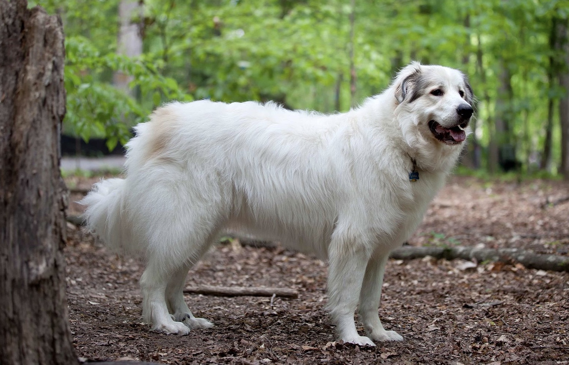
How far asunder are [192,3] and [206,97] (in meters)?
5.61

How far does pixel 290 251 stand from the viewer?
6484 millimetres

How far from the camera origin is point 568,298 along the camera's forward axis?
4.21 meters

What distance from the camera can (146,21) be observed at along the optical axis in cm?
745

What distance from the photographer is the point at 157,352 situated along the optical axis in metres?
3.04

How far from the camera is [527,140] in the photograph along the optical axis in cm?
1567

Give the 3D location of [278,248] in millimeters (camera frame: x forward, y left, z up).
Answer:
(6664, 74, -852)

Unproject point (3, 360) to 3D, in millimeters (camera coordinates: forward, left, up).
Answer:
(2127, 1153, -730)

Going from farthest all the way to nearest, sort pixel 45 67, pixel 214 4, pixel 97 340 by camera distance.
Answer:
pixel 214 4 > pixel 97 340 > pixel 45 67

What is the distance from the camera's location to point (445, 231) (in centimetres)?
750

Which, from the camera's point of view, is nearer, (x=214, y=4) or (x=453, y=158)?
(x=453, y=158)

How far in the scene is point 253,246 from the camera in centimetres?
674

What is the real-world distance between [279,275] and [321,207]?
2.31 m

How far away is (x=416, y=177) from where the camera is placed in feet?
11.5

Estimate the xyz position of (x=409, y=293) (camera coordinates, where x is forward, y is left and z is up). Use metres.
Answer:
(4.90, -1.18, -1.05)

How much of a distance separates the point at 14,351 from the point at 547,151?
56.7 feet

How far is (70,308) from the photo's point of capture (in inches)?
157

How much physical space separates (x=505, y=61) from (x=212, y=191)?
998cm

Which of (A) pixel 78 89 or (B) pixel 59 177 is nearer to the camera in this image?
(B) pixel 59 177

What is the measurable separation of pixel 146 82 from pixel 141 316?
253 cm

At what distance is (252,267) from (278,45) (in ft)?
16.7

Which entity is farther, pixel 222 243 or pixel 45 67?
pixel 222 243

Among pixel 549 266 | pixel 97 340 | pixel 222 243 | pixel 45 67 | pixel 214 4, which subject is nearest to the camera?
pixel 45 67
